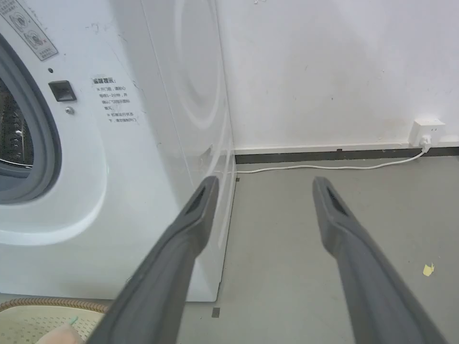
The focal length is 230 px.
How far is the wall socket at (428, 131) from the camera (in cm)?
75.8
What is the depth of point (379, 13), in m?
0.62
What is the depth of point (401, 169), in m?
0.83
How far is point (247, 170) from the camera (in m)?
0.89
